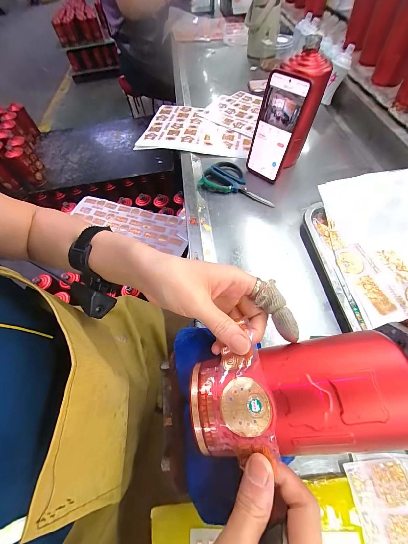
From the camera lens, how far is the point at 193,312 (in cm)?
19.2

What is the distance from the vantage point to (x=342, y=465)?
238 mm

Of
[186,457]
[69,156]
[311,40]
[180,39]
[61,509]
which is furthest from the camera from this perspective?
[69,156]

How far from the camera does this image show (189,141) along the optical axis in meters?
0.553

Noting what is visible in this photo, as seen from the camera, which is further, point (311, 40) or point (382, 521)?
point (311, 40)

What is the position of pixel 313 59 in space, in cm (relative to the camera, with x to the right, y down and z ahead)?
(18.2, -35.3, 37.0)

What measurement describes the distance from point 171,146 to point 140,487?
0.660 meters

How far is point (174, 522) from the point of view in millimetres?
215

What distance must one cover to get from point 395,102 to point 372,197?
401 millimetres

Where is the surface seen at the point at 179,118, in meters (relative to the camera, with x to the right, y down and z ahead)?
(-0.068, -0.425, 0.617)

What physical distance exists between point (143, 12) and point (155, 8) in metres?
0.081

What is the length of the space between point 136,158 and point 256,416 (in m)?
1.347

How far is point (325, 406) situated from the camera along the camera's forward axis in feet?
0.512

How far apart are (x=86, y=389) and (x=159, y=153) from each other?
1201 millimetres

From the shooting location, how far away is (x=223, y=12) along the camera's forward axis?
42.56 inches

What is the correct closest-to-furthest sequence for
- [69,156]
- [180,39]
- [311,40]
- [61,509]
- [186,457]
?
1. [61,509]
2. [186,457]
3. [311,40]
4. [180,39]
5. [69,156]

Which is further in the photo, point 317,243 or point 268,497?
point 317,243

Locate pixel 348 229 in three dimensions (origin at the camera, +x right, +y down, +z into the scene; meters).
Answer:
(0.252, -0.074, 0.387)

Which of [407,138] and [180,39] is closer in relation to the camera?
[407,138]

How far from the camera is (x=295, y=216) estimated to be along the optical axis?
1.428 ft

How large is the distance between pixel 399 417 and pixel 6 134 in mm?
1651

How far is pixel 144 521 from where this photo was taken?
30.3 centimetres

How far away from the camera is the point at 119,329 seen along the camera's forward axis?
0.389 meters
